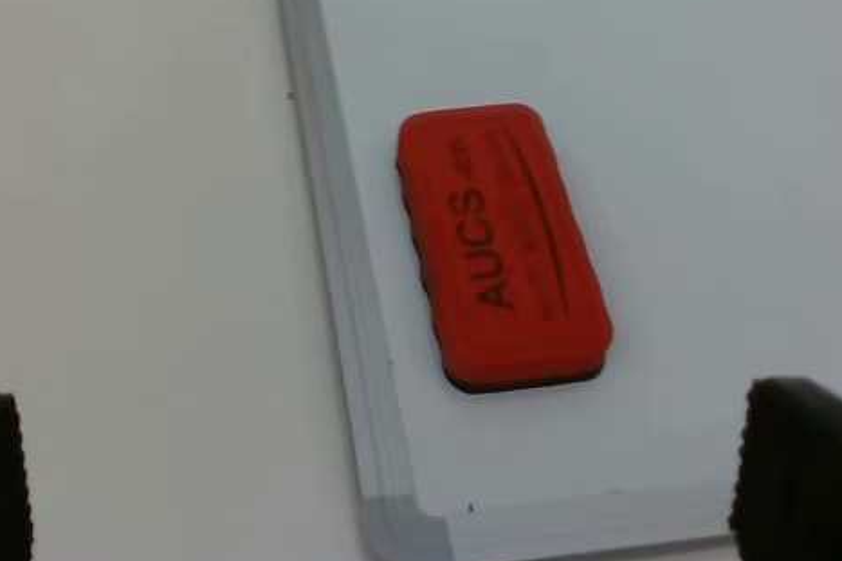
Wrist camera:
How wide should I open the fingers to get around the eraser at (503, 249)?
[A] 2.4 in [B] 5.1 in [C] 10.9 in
[A] 2.4 in
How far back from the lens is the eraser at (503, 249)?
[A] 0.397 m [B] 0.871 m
[A] 0.397 m
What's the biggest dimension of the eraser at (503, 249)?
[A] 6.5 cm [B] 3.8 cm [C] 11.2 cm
[C] 11.2 cm
